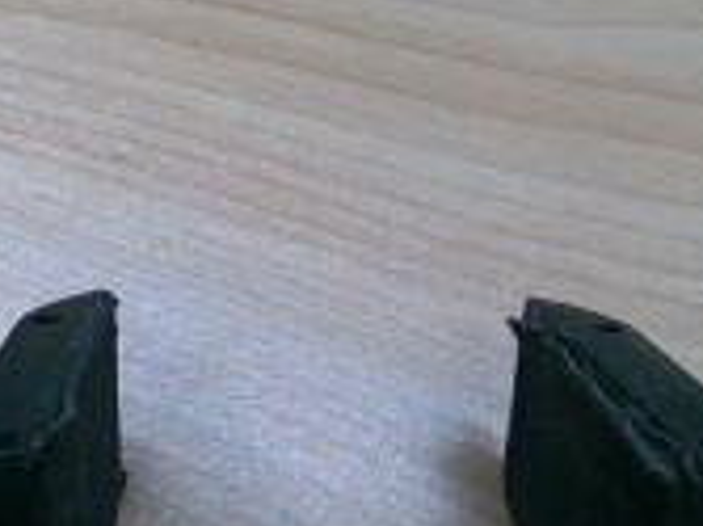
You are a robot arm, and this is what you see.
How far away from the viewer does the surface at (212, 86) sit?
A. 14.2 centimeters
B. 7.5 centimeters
A
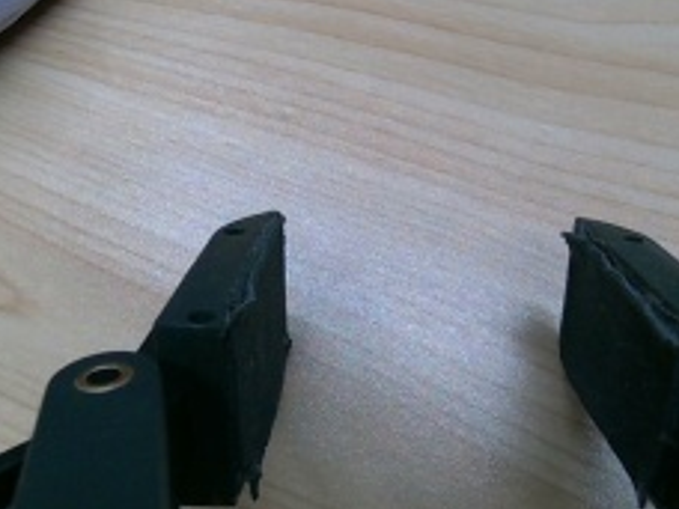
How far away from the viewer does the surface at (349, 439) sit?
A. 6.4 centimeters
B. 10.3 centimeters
B
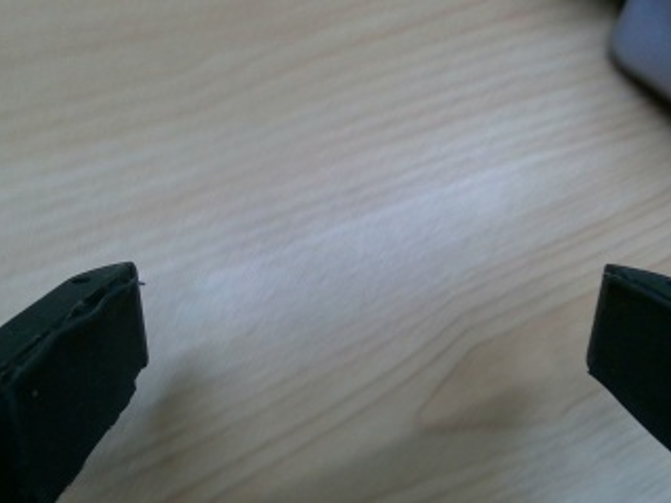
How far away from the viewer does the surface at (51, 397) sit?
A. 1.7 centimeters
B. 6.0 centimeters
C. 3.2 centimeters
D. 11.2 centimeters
B
